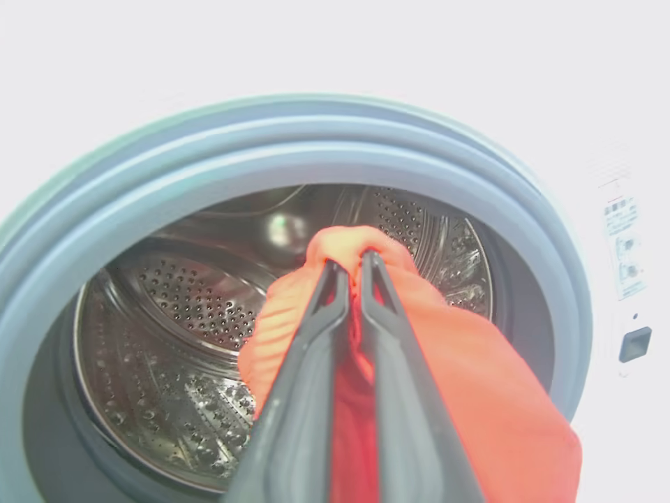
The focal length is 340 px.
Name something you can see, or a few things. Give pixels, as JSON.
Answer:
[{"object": "clothes", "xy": [474, 413]}, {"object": "steel drum", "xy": [173, 314]}]

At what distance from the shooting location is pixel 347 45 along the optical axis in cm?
11.6

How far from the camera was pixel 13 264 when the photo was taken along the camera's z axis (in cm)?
12.4

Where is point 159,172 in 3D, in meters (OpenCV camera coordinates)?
(-0.062, -0.028, 0.124)

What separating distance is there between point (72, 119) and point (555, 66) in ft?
0.577

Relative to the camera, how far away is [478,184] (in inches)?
5.52

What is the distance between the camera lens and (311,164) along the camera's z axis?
0.131m

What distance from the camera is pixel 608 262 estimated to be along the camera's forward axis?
0.554 ft

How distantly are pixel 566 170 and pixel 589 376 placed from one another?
0.139 m

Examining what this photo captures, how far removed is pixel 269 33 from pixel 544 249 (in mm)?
152

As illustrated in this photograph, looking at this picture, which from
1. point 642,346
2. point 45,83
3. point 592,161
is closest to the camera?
point 45,83

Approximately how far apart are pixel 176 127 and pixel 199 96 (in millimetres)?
13

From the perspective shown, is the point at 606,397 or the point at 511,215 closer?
the point at 511,215

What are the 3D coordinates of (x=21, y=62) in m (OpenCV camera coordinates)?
(-0.098, -0.059, 0.108)

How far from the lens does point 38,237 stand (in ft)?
0.406

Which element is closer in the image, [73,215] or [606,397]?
[73,215]

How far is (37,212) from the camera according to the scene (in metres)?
0.123

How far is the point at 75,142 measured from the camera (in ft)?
0.390
